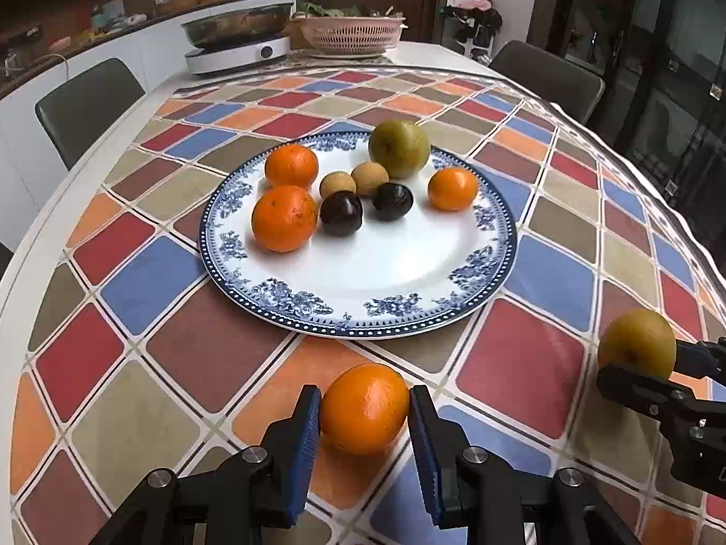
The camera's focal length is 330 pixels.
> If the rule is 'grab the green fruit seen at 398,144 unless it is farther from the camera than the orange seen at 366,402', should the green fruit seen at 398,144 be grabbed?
No.
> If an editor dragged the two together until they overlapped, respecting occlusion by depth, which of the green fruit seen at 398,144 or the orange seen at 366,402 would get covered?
The green fruit.
